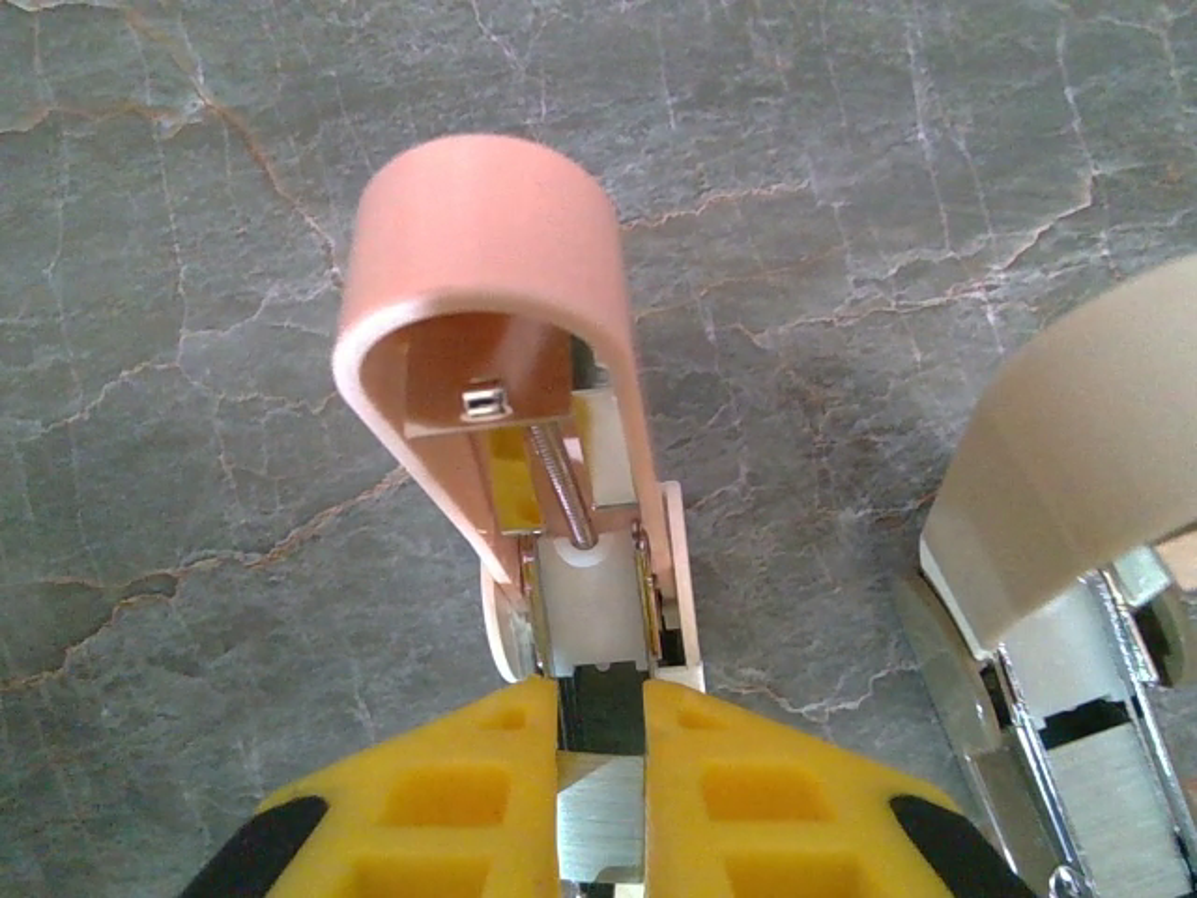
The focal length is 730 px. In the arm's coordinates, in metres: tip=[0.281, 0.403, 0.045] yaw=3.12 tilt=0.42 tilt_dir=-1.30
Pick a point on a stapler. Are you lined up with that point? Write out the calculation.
Stapler: at (515, 403)
Going straight down, the gripper lands at: (612, 704)
Offset right in the image: about -0.005 m
Offset up in the image: about 0.041 m
Image right, in the arm's axes = (cos(yaw), sin(yaw)) = (cos(3.12), sin(3.12)) = (-1.000, 0.022)
Image up, in the arm's axes = (-sin(yaw), cos(yaw)) = (-0.022, -1.000)
Move = offset right * image right + offset up * image up = -0.005 * (-1.000, 0.022) + 0.041 * (-0.022, -1.000) = (0.004, -0.041) m
Target = tip + move = (0.281, 0.403) + (0.004, -0.041) = (0.285, 0.362) m
Distance to move = sqrt(0.004^2 + (-0.041)^2) = 0.041 m
Lined up (within 0.02 m)? 0.041 >= 0.02, so no
